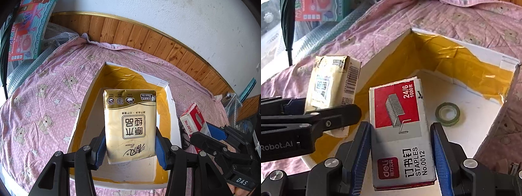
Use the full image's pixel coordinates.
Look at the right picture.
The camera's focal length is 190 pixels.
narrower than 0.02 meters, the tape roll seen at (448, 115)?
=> nope
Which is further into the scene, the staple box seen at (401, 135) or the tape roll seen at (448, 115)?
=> The tape roll sits farther back.
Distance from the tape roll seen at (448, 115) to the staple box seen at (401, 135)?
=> roughly 25.5 centimeters
